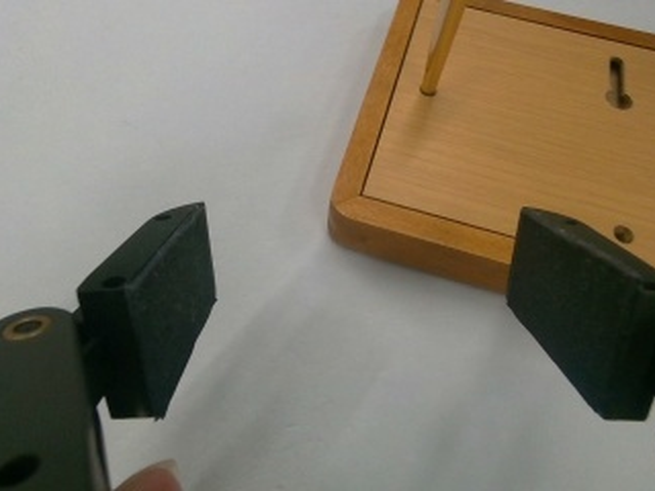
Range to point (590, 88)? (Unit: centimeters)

Looks like 16.2 cm.

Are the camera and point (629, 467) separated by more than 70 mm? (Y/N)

Y

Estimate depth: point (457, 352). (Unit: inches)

Roughly 5.2 in.

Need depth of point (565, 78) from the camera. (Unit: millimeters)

Looks like 164 mm.

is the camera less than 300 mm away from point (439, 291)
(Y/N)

Y

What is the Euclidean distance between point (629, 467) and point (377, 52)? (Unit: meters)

Estimated: 0.174 m.

